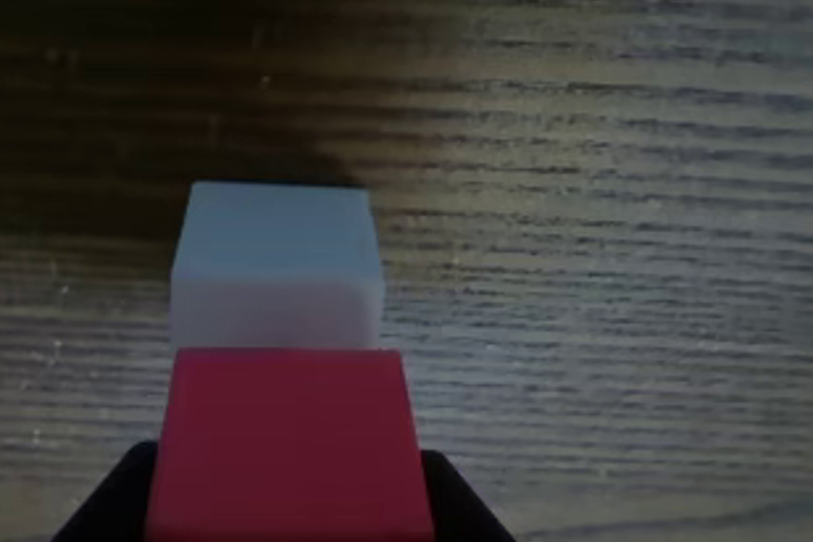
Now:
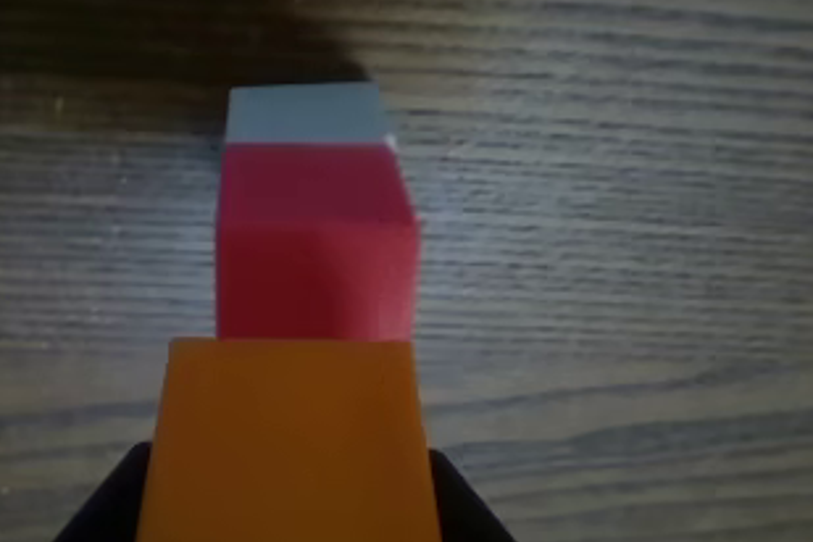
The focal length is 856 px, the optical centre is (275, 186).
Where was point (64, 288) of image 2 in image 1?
[0, 408]
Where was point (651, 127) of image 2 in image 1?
[701, 230]
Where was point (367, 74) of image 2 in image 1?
[349, 173]
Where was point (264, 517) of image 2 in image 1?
moved
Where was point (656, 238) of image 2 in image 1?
[706, 356]
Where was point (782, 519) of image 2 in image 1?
out of view
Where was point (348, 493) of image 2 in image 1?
moved
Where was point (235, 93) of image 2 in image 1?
[197, 185]
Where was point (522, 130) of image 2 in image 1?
[542, 233]
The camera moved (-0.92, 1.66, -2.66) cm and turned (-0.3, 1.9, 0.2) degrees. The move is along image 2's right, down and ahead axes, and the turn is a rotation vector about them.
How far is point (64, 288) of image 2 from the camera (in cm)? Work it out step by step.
Match in image 1: (0, 408)
Lens distortion: small
Corrected for the turn = (0, 408) rotated by (0.3, -1.9, -0.2) degrees = (-30, 407)
Shift in y = 407 − 288 = 119 px
Pixels from centre = 407 − 186 = 221 px
Depth = (focal length × move down − pixels from centre × move ahead) / shift = (856 × 1.66 − 221 × (-2.66)) / 119 = (1420.96 − (-587.86)) / 119 = 2008.82 / 119 = 16.9 cm
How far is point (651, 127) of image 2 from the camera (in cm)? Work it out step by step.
Match in image 1: (701, 230)
Lens distortion: small
Corrected for the turn = (701, 230) rotated by (0.3, -1.9, -0.2) degrees = (666, 223)
Shift in y = 223 − 127 = 96 px
Pixels from centre = 223 − 186 = 37 px
Depth = (focal length × move down − pixels from centre × move ahead) / shift = (856 × 1.66 − 37 × (-2.66)) / 96 = (1420.96 − (-98.42)) / 96 = 1519.38 / 96 = 15.8 cm
